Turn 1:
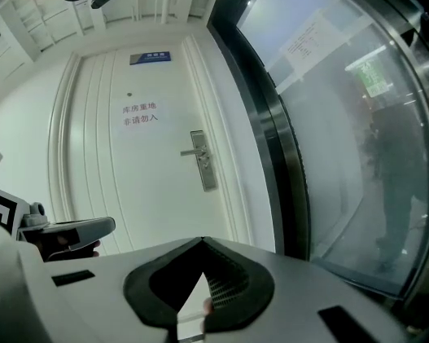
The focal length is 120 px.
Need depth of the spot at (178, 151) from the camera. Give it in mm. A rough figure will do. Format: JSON {"value_mm": 616}
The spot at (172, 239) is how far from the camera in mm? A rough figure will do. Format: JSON {"value_mm": 547}
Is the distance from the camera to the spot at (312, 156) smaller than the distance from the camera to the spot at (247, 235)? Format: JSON {"value": true}
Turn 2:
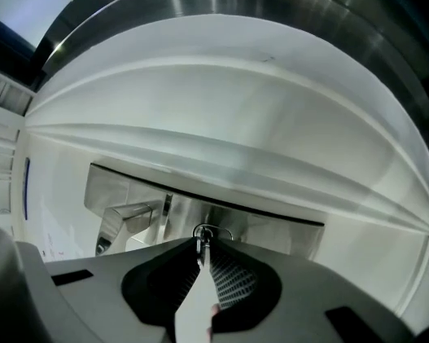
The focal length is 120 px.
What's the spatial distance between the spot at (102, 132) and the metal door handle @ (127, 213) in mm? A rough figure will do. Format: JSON {"value_mm": 106}
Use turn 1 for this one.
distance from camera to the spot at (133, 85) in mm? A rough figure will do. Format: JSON {"value_mm": 562}
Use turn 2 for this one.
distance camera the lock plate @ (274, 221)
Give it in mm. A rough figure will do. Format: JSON {"value_mm": 112}
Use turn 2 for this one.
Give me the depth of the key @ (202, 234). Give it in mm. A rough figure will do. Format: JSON {"value_mm": 111}
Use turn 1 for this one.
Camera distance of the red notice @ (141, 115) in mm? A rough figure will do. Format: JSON {"value_mm": 566}
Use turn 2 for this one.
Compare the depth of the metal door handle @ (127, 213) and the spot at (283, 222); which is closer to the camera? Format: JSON {"value": "metal door handle @ (127, 213)"}
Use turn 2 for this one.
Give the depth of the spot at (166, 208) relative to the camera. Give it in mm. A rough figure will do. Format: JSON {"value_mm": 115}
